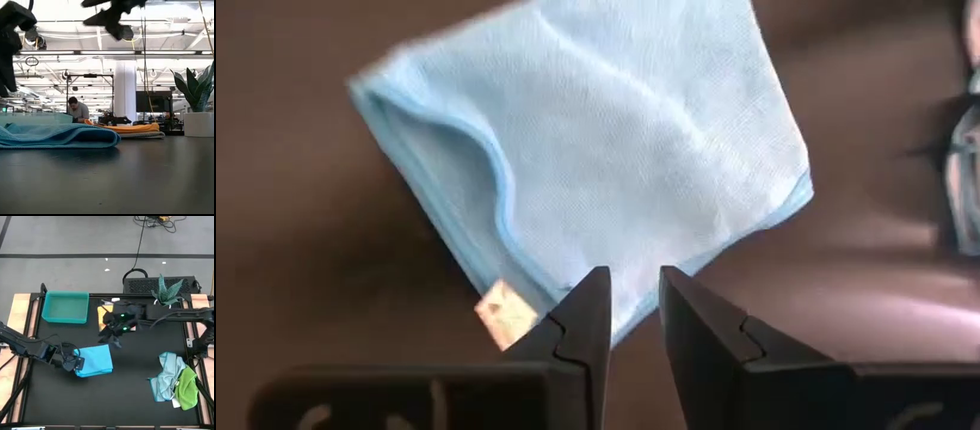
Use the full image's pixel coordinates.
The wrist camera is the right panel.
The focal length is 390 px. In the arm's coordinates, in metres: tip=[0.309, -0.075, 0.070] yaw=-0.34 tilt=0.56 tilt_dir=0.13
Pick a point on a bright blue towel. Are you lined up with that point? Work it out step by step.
Bright blue towel: at (610, 142)
Where the gripper would land: (548, 247)
Gap right in the image: about 0.032 m
Gap up in the image: about 0.046 m
Image right, in the arm's axes = (cos(yaw), sin(yaw)) = (cos(-0.34), sin(-0.34)) = (0.943, -0.333)
Image up, in the arm's axes = (-sin(yaw), cos(yaw)) = (0.333, 0.943)
Move = gap right * image right + gap up * image up = 0.032 * (0.943, -0.333) + 0.046 * (0.333, 0.943) = (0.045, 0.033) m
New position = tip + move = (0.309, -0.075) + (0.045, 0.033) = (0.354, -0.042) m
Length of the move = sqrt(0.045^2 + 0.033^2) = 0.056 m
Lined up (within 0.02 m)? 0.056 >= 0.02, so no
